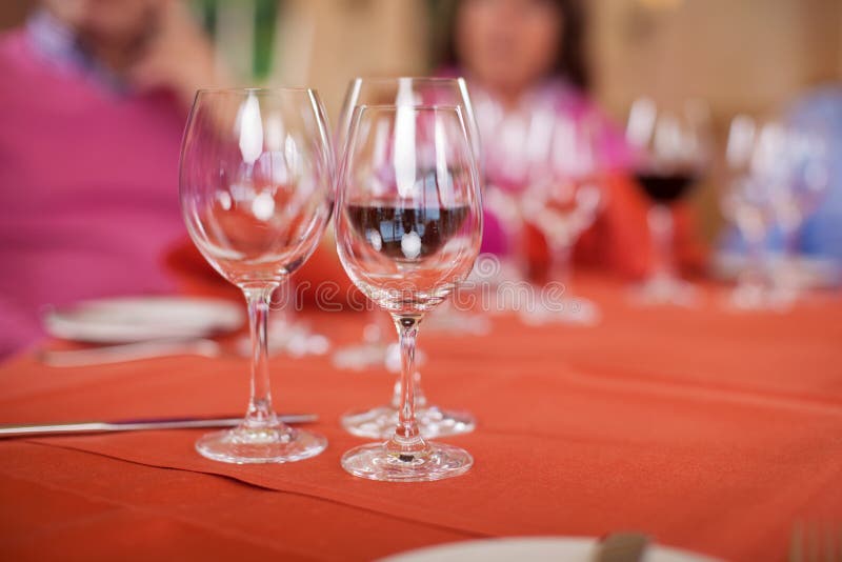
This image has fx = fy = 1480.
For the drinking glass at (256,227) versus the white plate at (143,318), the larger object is the drinking glass.
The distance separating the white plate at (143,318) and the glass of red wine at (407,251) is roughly 18.0 in.
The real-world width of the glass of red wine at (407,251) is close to 2.9 in.
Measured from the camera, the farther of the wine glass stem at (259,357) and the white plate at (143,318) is the white plate.
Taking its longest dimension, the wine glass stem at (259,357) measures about 3.2 in.
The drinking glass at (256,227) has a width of 3.0 in.
